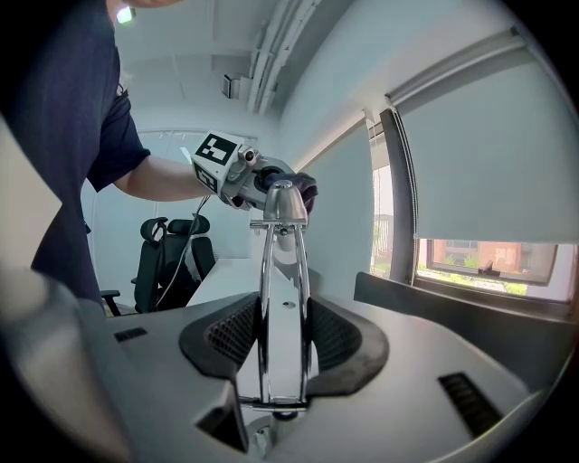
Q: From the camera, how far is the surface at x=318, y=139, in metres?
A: 0.856m
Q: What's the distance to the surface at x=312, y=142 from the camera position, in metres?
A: 0.903m
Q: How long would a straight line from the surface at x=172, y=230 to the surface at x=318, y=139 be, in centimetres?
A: 173.3cm
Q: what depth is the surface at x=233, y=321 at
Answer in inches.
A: 2.5in
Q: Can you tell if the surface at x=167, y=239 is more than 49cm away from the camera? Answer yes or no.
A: yes
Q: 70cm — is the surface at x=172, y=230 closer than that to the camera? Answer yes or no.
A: no
